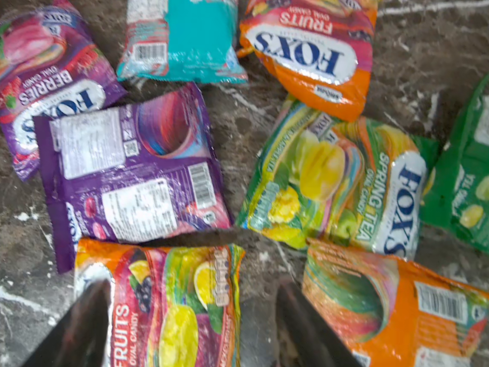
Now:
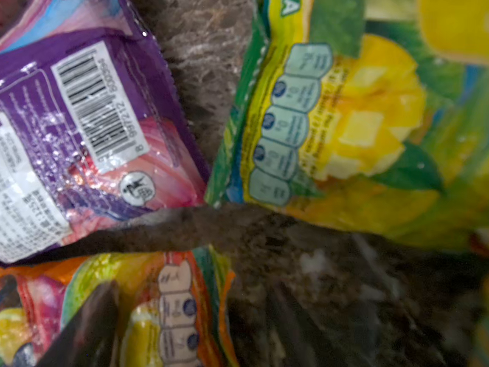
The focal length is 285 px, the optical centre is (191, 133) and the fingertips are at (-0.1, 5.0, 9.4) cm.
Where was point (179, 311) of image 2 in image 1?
[222, 264]
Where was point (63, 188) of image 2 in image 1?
[180, 212]
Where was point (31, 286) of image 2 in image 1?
[150, 252]
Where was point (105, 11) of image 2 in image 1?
[207, 151]
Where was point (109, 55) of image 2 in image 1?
[207, 167]
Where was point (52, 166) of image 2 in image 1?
[179, 203]
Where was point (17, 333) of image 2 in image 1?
[144, 271]
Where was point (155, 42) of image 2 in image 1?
[218, 162]
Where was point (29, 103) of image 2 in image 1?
[177, 177]
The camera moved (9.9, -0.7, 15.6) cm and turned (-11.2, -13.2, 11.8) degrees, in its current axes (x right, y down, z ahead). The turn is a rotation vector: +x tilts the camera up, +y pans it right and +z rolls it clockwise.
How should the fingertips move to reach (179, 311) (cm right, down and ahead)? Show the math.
Match in image 1: (222, 264)
Lens distortion: small
Corrected for the turn = (222, 264) rotated by (11.2, 13.2, -11.8) degrees = (308, 192)
Parallax in x = 308 - 179 = 129 px
Pixels from centre = 308 - 191 = 117 px
Depth = (focal length * move right - pixels from centre * move ahead) / parallax = (285 * 9.9 - 117 * 15.6) / 129 = (2821.5 - 1825.2) / 129 = 996.3 / 129 = 7.7 cm
Right of the camera ≈ -0.3 cm
Down from the camera ≈ 4.5 cm
Offset = (right, down, depth) - fingertips = (-0.3, 4.5, 7.7) - (-0.1, 5.0, 9.4) = (-0.2, -0.5, -1.7) cm
Would the fingertips close on that exact spot? maybe
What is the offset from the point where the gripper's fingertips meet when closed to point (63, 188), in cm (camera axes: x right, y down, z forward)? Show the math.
Match in image 1: (180, 212)
Lens distortion: small
Corrected for the turn = (180, 212) rotated by (11.2, 13.2, -11.8) degrees = (256, 149)
Parallax in x = 256 - 63 = 193 px
Pixels from centre = 256 - 191 = 65 px
Depth = (focal length * move right - pixels from centre * move ahead) / parallax = (285 * 9.9 - 65 * 15.6) / 193 = (2821.5 - 1014) / 193 = 1807.5 / 193 = 9.4 cm
Right of the camera = (x - centre x) * depth / focal length = (63 - 191) * 9.4 / 285 = -4.2 cm
Down from the camera = (y - centre y) * depth / focal length = (188 - 133) * 9.4 / 285 = 1.8 cm
Offset = (right, down, depth) - fingertips = (-4.2, 1.8, 9.4) - (-0.1, 5.0, 9.4) = (-4.1, -3.2, 0.0) cm
Would the fingertips close on that exact spot? no
